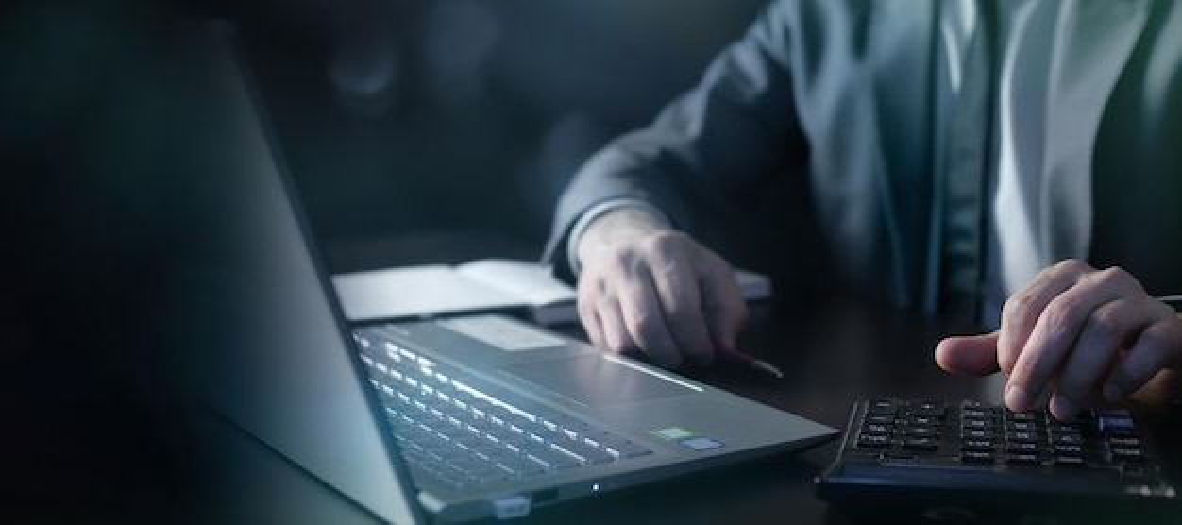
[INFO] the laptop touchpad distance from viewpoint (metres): 1.35
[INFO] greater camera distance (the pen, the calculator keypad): pen
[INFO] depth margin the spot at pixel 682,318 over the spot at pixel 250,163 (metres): 0.38
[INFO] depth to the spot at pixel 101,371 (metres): 1.16
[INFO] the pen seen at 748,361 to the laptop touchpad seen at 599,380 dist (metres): 0.14
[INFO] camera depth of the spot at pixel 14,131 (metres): 1.10
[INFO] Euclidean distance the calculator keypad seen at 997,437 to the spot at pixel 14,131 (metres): 0.56
